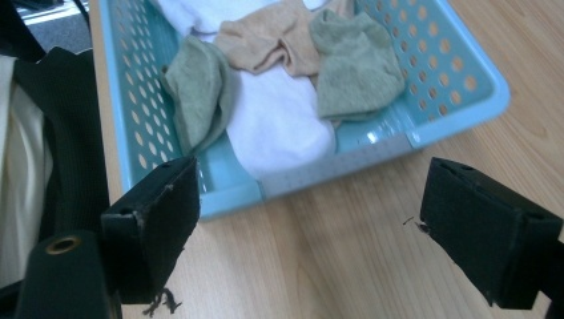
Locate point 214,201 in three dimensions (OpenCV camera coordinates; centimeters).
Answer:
(-3.2, 2.0, 14.0)

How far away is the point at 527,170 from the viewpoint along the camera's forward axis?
0.734 feet

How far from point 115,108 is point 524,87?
1.052ft

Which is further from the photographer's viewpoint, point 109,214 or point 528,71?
point 528,71

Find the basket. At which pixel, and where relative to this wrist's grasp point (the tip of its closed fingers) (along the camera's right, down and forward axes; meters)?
(424, 113), offset (0.102, -0.044, 0.109)

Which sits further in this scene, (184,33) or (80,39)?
(80,39)

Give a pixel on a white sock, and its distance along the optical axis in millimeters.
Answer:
[280,125], 217 millimeters

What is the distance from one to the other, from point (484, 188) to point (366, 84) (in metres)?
0.157

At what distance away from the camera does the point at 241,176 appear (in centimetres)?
22.7

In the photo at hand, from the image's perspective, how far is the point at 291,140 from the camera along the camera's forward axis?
0.702 feet

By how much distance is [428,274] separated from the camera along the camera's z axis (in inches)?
7.86

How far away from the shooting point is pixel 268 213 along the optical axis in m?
0.218

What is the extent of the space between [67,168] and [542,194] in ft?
1.265

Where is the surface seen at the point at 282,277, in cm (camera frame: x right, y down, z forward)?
(0.1, 8.2, 20.2)

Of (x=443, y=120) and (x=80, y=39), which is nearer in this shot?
(x=443, y=120)

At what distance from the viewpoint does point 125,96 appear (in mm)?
172

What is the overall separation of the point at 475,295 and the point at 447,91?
0.140m

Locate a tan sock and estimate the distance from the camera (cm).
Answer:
[274, 41], 23.7 cm

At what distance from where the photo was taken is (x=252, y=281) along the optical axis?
202 millimetres

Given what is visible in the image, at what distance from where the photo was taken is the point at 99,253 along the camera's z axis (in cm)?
5.9
